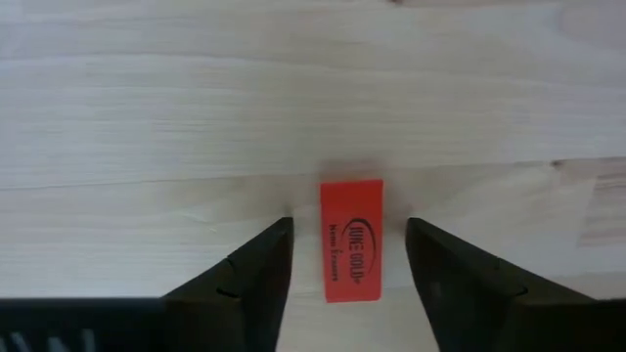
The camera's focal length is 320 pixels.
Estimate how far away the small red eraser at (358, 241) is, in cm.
10.8
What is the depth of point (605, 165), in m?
0.104
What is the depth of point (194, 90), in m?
0.091
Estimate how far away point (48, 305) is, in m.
0.035
